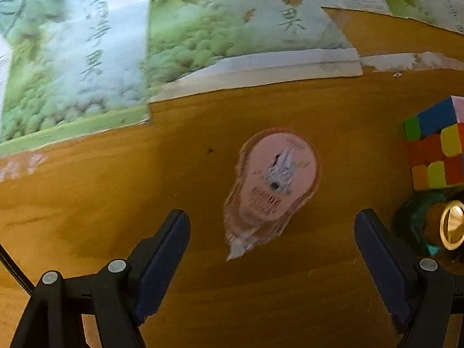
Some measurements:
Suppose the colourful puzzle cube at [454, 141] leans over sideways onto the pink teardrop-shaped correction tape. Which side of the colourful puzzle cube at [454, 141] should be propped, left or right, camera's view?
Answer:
left
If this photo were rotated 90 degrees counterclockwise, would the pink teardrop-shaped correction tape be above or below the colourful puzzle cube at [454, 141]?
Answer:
below
